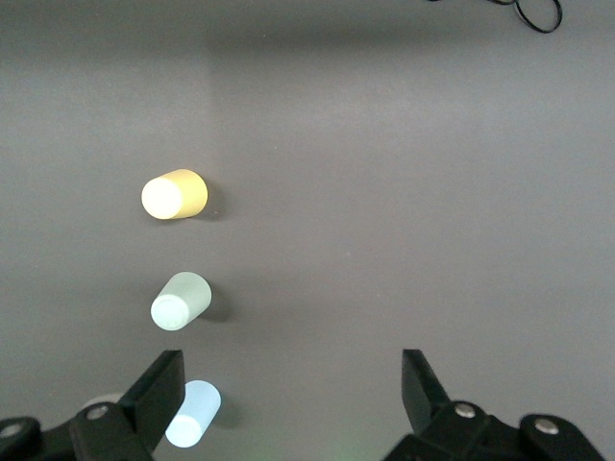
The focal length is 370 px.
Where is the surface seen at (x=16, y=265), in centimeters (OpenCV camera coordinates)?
(-48.9, 5.6, 61.4)

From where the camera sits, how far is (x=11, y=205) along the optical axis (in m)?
0.59

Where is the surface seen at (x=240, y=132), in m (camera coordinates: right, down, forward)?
(-0.107, -0.154, 0.571)

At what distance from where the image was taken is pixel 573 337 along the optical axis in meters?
0.63

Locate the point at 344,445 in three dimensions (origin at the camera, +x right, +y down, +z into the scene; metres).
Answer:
(0.063, 0.390, 0.675)

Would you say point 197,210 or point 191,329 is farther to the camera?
point 191,329

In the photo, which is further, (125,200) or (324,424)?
(324,424)

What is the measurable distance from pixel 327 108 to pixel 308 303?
31.4 cm

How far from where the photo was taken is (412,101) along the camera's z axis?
22.09 inches

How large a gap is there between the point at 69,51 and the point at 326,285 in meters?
0.53

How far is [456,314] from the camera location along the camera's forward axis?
0.63 meters

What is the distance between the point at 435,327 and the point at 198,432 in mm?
419

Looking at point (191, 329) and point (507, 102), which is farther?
point (191, 329)

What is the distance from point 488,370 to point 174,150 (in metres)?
0.64

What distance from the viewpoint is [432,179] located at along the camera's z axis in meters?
0.58

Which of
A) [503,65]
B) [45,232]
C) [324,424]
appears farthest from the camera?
[324,424]

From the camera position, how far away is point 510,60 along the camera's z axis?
54.9cm

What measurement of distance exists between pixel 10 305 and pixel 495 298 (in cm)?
82.1

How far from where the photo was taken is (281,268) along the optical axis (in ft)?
2.01

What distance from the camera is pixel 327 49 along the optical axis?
548 millimetres

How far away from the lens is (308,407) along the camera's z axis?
0.66m

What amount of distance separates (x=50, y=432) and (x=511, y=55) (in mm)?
662

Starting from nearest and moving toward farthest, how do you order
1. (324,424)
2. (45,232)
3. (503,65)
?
(503,65)
(45,232)
(324,424)
